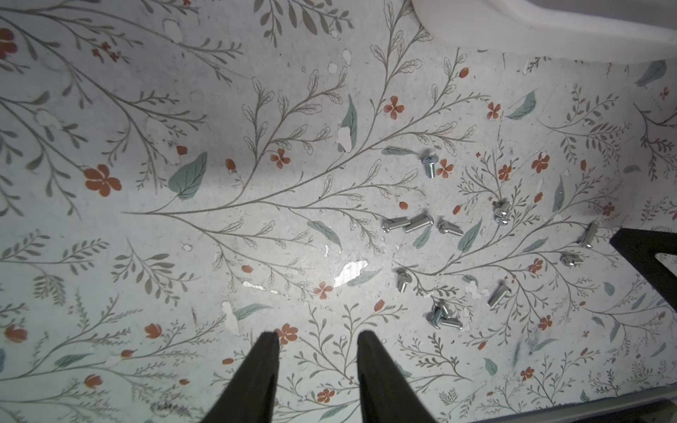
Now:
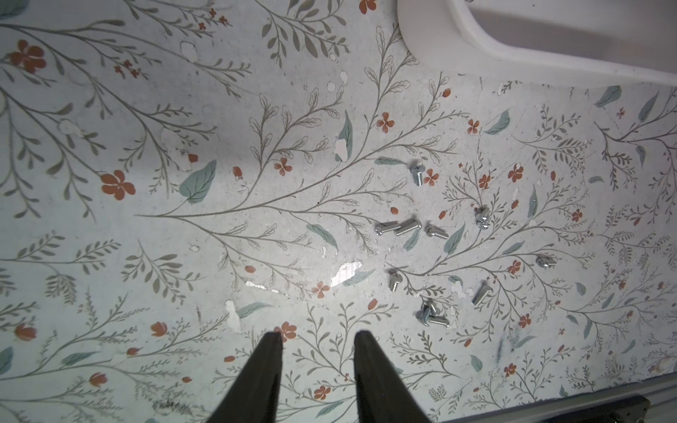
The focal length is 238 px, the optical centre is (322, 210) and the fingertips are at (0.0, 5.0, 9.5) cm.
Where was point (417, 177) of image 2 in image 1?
[429, 169]
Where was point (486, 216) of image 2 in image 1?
[505, 211]
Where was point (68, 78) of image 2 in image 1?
[42, 64]
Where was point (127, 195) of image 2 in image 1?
[113, 191]
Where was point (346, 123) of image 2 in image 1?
[350, 109]
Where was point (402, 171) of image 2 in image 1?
[412, 162]
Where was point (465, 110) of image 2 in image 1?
[484, 92]
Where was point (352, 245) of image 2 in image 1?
[357, 243]
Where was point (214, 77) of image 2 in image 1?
[201, 60]
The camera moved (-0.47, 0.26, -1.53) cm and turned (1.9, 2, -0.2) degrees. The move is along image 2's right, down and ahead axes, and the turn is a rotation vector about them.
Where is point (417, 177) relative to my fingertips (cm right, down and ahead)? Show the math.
Match in image 1: (429, 169)
Lens distortion: small
With the camera's turn undone = (429, 169) rotated by (-1.9, -2, 0.2) degrees = (419, 178)
Parallax in x = 419 − 417 = 2 px, too small to triangulate
Depth by eye ≈ 19.4 cm
Right of the camera ≈ 7.8 cm
Down from the camera ≈ -2.5 cm
Offset = (right, down, depth) − fingertips = (7.8, -2.5, 19.4) − (0.0, 5.0, 9.5) = (7.8, -7.5, 9.9) cm
Is that point where the fingertips would close? no
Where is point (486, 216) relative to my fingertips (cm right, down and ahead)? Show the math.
Match in image 1: (505, 211)
Lens distortion: small
With the camera's turn undone = (505, 211) rotated by (-1.9, -2, 0.2) degrees = (492, 219)
Parallax in x = 492 − 486 = 6 px, too small to triangulate
Depth by eye ≈ 21.7 cm
Right of the camera = (x − centre x) × depth / focal length = (486 − 322) × 21.7 / 238 = 15.0 cm
Down from the camera = (y − centre y) × depth / focal length = (216 − 210) × 21.7 / 238 = 0.5 cm
Offset = (right, down, depth) − fingertips = (15.0, 0.5, 21.7) − (0.0, 5.0, 9.5) = (15.0, -4.5, 12.2) cm
Is that point where the fingertips would close? no
